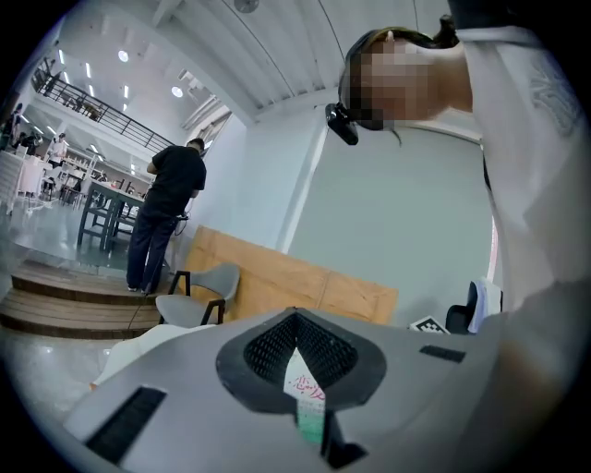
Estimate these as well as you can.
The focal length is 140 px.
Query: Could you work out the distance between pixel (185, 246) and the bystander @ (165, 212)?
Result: around 70.6 centimeters
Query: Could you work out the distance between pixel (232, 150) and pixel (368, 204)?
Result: around 205.1 centimeters
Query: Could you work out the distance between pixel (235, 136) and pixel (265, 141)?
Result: around 93.1 centimeters
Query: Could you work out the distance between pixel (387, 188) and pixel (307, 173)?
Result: around 71.6 centimeters
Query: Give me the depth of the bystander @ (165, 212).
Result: around 98.1 centimeters
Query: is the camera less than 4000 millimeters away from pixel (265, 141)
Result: yes
